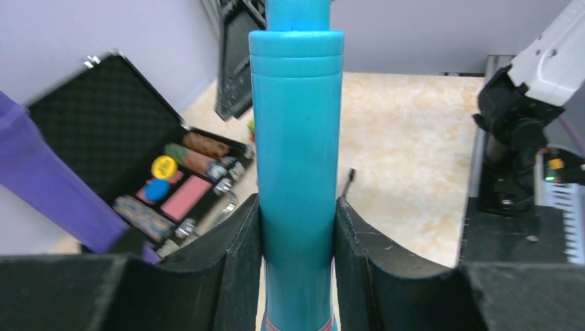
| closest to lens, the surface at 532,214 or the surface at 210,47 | the surface at 532,214 |
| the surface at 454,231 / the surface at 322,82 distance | 16.0 in |
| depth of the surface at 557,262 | 13.9 in |
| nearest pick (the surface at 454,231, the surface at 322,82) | the surface at 322,82 |
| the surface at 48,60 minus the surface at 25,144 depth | 15.3 in |
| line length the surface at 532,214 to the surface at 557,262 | 2.7 in |
